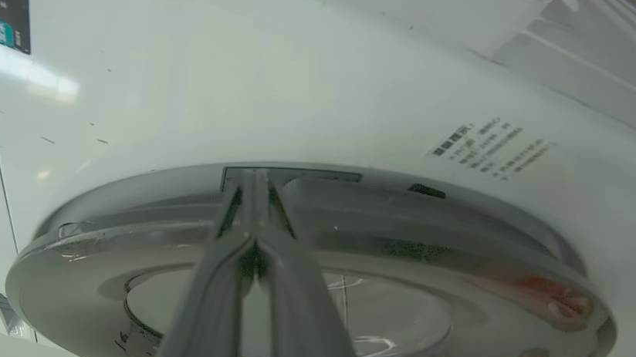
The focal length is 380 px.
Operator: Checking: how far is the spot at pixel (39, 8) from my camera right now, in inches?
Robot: The spot at pixel (39, 8) appears at a camera distance of 5.1 in.
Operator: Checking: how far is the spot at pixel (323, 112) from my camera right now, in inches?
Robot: The spot at pixel (323, 112) appears at a camera distance of 6.8 in.
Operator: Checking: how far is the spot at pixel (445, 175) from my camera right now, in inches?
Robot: The spot at pixel (445, 175) appears at a camera distance of 8.2 in.
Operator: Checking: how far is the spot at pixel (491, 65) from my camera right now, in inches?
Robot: The spot at pixel (491, 65) appears at a camera distance of 6.6 in.
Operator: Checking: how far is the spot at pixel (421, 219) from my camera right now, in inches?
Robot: The spot at pixel (421, 219) appears at a camera distance of 7.6 in.
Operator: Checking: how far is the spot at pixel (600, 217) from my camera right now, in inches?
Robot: The spot at pixel (600, 217) appears at a camera distance of 9.7 in.
